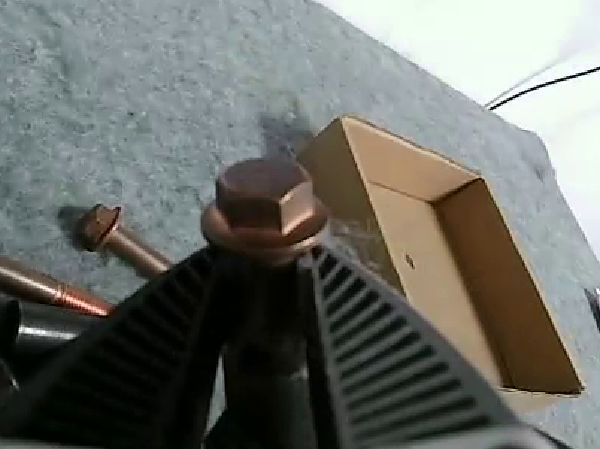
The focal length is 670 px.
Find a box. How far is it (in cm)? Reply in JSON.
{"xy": [417, 215], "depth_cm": 44.6}
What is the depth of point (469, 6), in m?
0.586
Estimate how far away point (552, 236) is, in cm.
61.0
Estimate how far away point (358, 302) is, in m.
0.108
